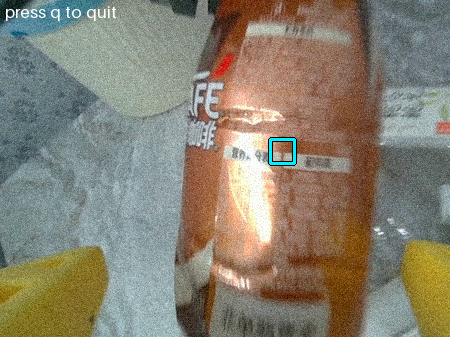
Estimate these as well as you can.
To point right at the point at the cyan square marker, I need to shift 0.7 cm right and 3.3 cm up.
